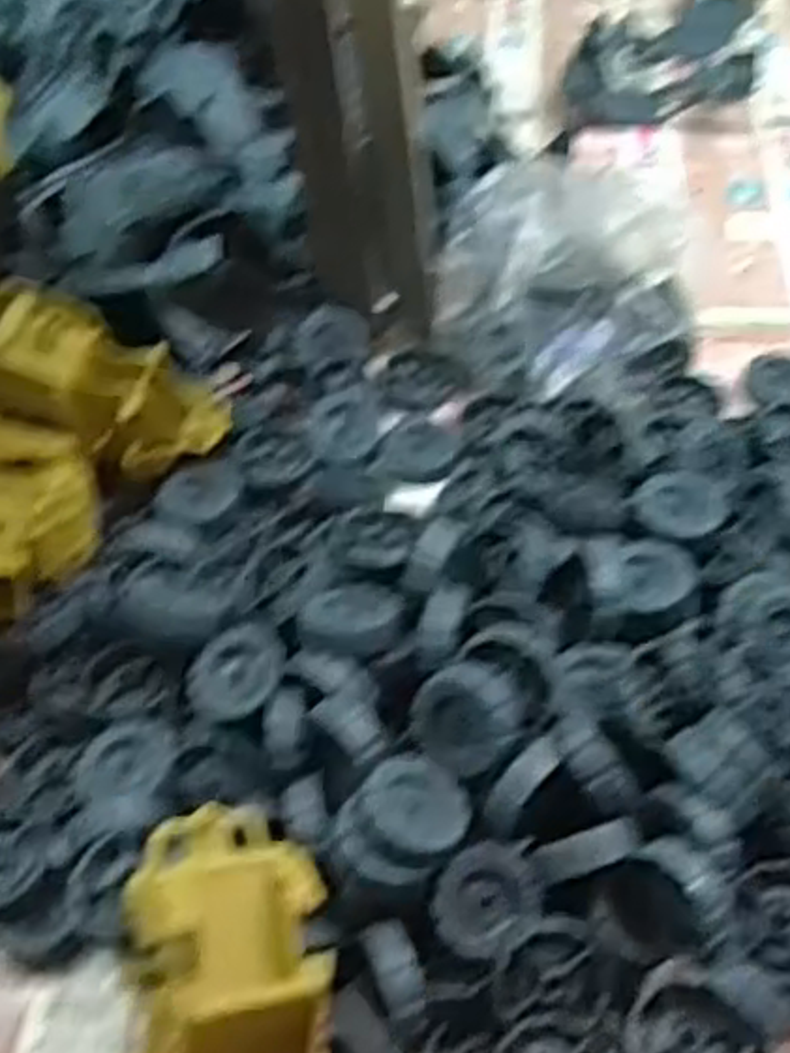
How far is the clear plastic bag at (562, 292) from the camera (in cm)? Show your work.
Edges: (435, 319), (690, 319)
Real size: about 13.5 cm
Size in the image = 690 - 435 = 255 px
Focal length: about 1240 px
Depth = focal length * real size / size in the image = 1240 * 13.5 / 255 = 65.6 cm
